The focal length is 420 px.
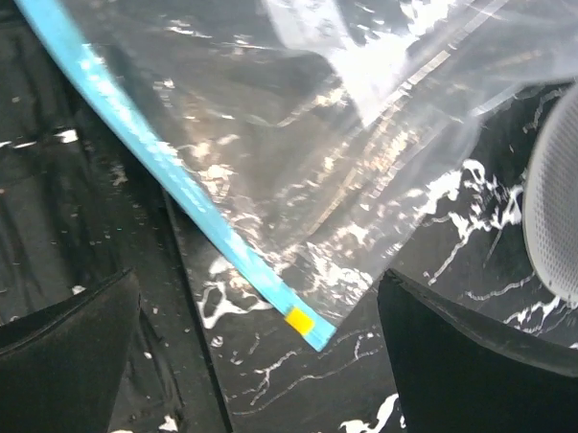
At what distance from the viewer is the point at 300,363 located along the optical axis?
0.868 feet

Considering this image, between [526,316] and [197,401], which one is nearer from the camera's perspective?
[197,401]

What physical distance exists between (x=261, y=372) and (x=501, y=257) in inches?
7.93

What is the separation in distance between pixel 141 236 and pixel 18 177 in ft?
0.208

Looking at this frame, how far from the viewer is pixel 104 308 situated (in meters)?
0.111

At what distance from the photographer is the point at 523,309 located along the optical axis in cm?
34.4

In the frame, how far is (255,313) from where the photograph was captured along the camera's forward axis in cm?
24.6

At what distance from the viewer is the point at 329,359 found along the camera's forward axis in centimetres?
27.3

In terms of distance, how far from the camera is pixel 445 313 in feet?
0.331

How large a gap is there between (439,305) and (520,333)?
0.021 m

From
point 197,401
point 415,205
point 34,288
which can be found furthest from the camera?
point 415,205

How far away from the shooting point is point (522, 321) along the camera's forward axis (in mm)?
346

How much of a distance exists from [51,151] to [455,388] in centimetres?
19.1

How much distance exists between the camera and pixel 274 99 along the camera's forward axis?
22.9cm

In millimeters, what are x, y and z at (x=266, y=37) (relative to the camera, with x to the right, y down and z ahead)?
(-12, -95, 222)

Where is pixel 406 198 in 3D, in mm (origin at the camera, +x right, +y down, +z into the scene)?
(77, -11, 277)

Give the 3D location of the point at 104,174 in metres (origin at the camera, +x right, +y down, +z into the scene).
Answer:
(-0.093, -0.021, 0.203)

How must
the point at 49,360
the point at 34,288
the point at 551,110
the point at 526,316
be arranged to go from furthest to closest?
the point at 526,316
the point at 551,110
the point at 34,288
the point at 49,360

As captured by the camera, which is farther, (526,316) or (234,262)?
(526,316)

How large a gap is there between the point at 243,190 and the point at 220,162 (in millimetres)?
20

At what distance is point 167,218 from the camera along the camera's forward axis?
221 millimetres

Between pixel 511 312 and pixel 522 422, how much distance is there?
0.307m

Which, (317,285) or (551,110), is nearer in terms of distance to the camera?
(317,285)
